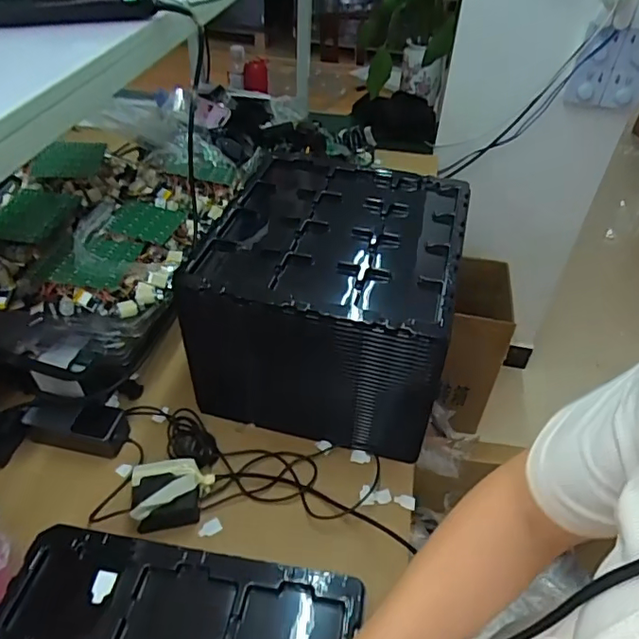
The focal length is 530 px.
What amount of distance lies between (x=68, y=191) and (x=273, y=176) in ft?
1.122

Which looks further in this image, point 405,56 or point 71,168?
point 405,56

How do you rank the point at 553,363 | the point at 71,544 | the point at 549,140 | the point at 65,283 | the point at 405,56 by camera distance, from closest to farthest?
1. the point at 71,544
2. the point at 65,283
3. the point at 549,140
4. the point at 405,56
5. the point at 553,363

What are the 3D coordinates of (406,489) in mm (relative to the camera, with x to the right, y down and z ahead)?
(121, 234, 733)

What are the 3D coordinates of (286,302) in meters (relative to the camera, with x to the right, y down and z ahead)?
(-0.037, -0.020, 0.614)

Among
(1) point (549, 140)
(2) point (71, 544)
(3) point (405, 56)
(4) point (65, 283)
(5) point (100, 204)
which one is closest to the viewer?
(2) point (71, 544)

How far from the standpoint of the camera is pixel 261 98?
1334 mm

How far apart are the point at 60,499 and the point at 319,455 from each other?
34.2 cm

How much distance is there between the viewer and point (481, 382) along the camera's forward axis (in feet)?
4.931

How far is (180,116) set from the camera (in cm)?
108.3

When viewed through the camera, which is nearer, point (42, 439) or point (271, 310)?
point (271, 310)

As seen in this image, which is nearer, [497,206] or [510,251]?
[497,206]

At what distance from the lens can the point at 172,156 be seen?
1027mm

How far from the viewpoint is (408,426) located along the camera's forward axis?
2.307 ft

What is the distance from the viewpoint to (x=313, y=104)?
1.572m

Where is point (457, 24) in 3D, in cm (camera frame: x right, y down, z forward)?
(34.6, -73.7, 131.8)

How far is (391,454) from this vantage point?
2.438 feet

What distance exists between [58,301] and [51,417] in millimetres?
158

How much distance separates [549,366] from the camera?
179.0cm

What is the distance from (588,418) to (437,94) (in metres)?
1.380

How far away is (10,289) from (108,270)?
0.138 m

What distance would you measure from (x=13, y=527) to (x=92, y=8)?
62.7cm

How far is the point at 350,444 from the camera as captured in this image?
0.750 m
